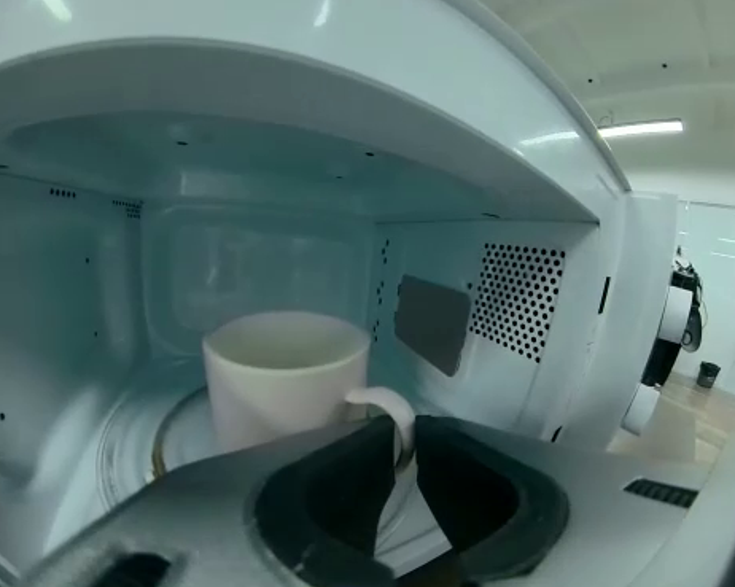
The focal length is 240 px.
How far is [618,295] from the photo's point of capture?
0.327 feet

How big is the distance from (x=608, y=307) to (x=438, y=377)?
0.478 feet

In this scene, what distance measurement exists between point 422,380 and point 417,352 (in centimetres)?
2.9

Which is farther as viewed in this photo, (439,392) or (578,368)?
(439,392)

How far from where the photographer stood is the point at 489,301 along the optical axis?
15.6 cm

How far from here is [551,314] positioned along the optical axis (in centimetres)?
11.2

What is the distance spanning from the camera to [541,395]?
0.375 ft

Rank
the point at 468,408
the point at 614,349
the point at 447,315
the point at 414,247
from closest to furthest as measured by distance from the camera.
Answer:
the point at 614,349 < the point at 468,408 < the point at 447,315 < the point at 414,247

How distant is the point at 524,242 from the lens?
0.426 ft

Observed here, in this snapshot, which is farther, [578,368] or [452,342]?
[452,342]

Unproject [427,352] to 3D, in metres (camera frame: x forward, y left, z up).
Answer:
(0.218, -0.056, -0.056)

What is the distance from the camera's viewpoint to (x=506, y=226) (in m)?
0.142

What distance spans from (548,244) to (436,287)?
0.107 metres

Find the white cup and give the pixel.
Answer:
[283, 373]

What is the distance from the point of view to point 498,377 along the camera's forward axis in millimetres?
143

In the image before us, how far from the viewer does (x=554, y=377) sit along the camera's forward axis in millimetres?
110

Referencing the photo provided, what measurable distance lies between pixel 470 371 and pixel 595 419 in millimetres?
102

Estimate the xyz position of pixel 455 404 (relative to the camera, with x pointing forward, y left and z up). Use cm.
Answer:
(17.9, -7.2, -9.3)
